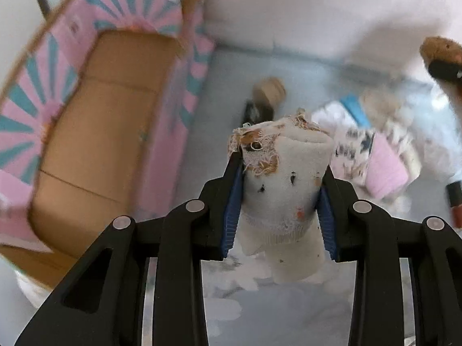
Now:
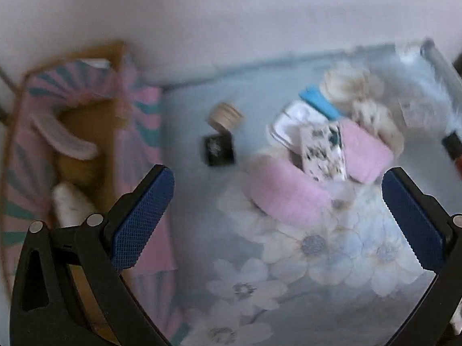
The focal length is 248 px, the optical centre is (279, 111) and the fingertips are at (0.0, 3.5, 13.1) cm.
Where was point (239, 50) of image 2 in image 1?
[301, 36]
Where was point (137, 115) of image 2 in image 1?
[190, 59]
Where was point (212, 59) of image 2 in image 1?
[274, 35]
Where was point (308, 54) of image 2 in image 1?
[358, 65]
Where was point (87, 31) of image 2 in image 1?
out of view
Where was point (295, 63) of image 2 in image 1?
[343, 69]
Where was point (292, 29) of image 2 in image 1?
[356, 38]
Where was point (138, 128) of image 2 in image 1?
[186, 71]
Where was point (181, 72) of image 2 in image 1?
[241, 36]
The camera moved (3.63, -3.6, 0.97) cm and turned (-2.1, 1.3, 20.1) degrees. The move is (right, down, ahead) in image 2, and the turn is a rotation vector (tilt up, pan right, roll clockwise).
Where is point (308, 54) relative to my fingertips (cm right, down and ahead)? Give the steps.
Same point in image 1: (358, 65)
Lens distortion: too large to triangulate
Depth by eye ≈ 34.5 cm
Right of the camera ≈ 4.2 cm
Down from the camera ≈ -8.2 cm
From the fingertips = (right, down, depth) - fingertips = (4.2, -8.2, 34.5) - (0.0, 3.5, 13.1) = (4.2, -11.7, 21.4) cm
Would the fingertips close on that exact spot? no
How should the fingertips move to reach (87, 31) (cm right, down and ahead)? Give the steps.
Same point in image 1: out of view, so can't triangulate
Depth by eye ≈ 20.5 cm
Right of the camera ≈ -21.4 cm
Down from the camera ≈ -8.9 cm
From the fingertips = (right, down, depth) - fingertips = (-21.4, -8.9, 20.5) - (0.0, 3.5, 13.1) = (-21.4, -12.4, 7.4) cm
Would the fingertips close on that exact spot? no
